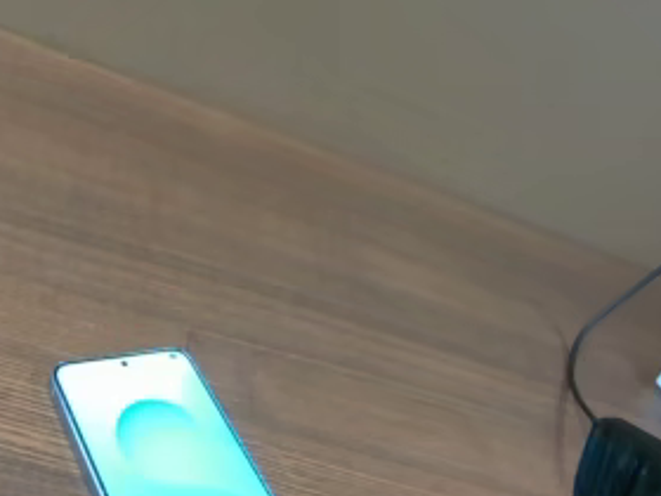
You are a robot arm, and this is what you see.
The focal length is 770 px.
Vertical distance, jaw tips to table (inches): 6.9
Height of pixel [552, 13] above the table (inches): 6.9
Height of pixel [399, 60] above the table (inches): 3.7
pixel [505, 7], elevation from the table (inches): 6.4
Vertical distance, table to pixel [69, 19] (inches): 1.0
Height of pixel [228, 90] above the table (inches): 0.7
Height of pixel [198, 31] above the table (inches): 2.2
